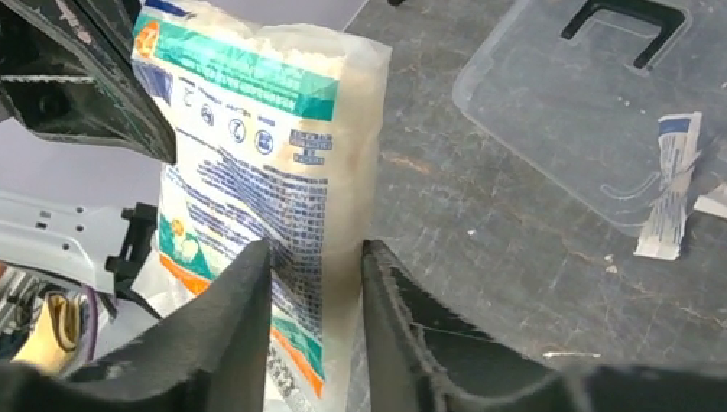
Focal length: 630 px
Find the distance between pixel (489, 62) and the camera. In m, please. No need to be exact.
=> 0.51 m
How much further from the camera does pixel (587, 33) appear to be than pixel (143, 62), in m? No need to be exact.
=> 0.27 m
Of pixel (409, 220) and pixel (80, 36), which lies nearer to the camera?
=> Pixel (80, 36)
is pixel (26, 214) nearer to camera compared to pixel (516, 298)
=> No
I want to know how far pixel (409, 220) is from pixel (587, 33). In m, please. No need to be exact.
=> 0.19 m
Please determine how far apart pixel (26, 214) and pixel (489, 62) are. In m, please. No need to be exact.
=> 0.39 m
